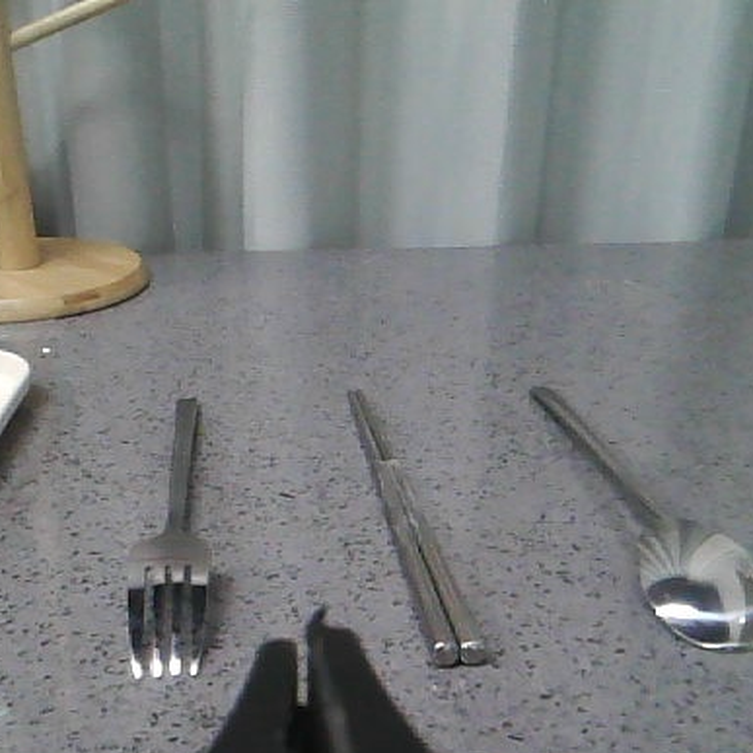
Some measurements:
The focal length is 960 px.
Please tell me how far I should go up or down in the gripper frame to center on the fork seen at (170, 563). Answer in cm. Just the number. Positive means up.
-5.7
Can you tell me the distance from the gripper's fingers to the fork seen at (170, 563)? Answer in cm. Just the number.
16.2
